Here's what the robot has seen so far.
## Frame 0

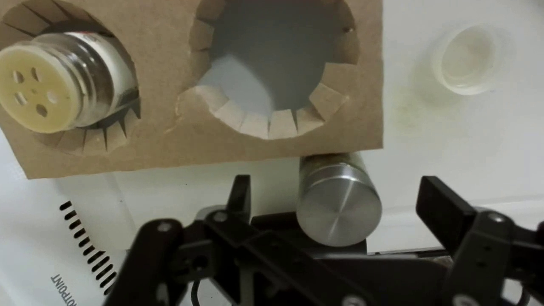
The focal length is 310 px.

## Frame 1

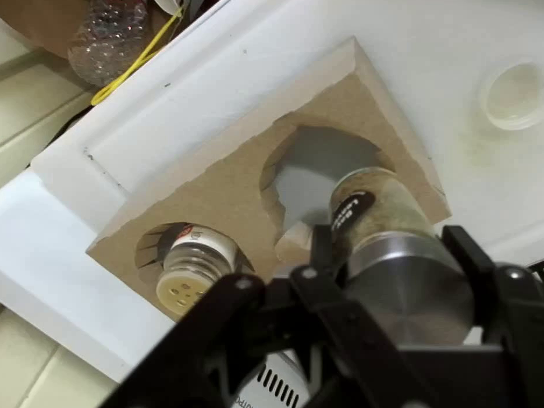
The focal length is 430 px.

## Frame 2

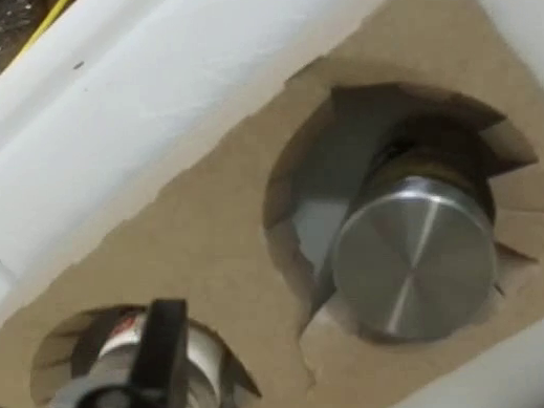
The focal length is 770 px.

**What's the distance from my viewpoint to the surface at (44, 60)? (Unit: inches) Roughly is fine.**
The surface at (44, 60) sits about 12 inches away.

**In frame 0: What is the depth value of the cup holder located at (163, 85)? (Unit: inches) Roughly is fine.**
I'd say 6 inches.

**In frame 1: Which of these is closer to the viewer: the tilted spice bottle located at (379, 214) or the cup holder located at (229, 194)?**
The tilted spice bottle is closer to the camera.

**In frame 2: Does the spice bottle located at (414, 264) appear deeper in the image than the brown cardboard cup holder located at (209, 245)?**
No.

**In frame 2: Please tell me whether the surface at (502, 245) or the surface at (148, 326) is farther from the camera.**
The more distant is the surface at (502, 245).

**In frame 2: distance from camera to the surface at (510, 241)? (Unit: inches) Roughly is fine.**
It's roughly 9 inches from the lens.

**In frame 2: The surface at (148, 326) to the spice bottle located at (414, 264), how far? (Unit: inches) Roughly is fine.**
About 4 inches apart.

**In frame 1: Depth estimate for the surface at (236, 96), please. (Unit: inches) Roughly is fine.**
12 inches, roughly.

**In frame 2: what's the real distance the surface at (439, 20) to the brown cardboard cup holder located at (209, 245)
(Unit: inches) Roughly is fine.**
roughly 4 inches

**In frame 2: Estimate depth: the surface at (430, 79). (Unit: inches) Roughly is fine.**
8 inches.

